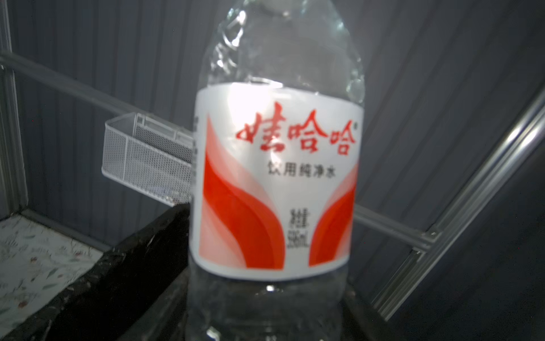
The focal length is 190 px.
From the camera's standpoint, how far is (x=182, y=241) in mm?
391

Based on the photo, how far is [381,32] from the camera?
0.363 meters

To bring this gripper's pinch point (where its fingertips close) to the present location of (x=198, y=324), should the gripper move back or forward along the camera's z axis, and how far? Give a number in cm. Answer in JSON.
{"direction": "back", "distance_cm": 2.8}

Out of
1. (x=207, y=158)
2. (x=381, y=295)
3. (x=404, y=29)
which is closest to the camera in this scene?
(x=207, y=158)

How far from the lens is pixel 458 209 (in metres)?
0.424

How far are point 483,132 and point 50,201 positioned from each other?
4.033 feet

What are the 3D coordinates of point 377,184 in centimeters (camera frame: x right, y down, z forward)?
(27.3, 4.1, 45.6)

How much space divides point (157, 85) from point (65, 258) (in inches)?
22.49

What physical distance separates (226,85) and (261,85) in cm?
1.2

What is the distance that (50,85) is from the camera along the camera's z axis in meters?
0.515

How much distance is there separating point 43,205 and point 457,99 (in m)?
1.225

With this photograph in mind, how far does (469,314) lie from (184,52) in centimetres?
76.7

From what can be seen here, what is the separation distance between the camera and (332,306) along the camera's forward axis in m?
0.069

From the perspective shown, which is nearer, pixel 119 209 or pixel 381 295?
pixel 381 295

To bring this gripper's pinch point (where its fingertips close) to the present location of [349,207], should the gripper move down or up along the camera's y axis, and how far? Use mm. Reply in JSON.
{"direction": "up", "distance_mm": 36}

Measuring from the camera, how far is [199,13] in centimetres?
40.7

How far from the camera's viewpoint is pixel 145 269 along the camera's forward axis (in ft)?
1.008

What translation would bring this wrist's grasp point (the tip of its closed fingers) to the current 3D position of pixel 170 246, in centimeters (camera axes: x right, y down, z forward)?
(-17.7, 9.3, 27.1)

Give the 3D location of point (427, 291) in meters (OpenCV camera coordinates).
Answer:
(0.391, 0.278, 0.450)

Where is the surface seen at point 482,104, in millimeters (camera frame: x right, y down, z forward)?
(429, -112, 372)

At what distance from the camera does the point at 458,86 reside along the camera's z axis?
0.369 metres

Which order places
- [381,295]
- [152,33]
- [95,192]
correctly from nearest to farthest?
[152,33]
[381,295]
[95,192]

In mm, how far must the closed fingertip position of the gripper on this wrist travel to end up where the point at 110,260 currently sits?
253

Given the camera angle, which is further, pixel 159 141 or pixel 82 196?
pixel 82 196

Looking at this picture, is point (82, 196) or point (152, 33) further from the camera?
point (82, 196)

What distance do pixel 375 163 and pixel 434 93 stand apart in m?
0.166

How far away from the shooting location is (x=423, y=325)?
43.1 cm
